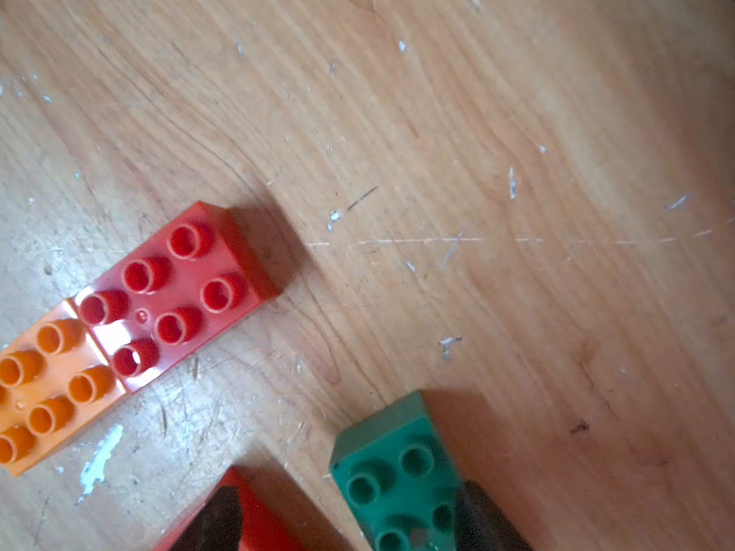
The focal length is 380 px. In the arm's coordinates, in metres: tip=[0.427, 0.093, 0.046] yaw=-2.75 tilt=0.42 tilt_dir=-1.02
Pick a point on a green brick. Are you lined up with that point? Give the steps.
Green brick: at (391, 466)
Spot straight below the gripper: (353, 488)
Error right in the picture: about 0.010 m
Error up in the picture: about 0.004 m
Picture right, in the arm's axes = (cos(yaw), sin(yaw)) = (cos(-2.75), sin(-2.75)) = (-0.924, -0.382)
Picture up, in the arm's axes = (-sin(yaw), cos(yaw)) = (0.382, -0.924)
Move = error right * picture right + error up * picture up = 0.010 * (-0.924, -0.382) + 0.004 * (0.382, -0.924) = (-0.008, -0.008) m
Goal = tip + move = (0.427, 0.093) + (-0.008, -0.008) = (0.419, 0.085) m
Distance to move = sqrt((-0.008)^2 + (-0.008)^2) = 0.011 m
Lined up (within 0.02 m)? 0.011 < 0.02, so yes
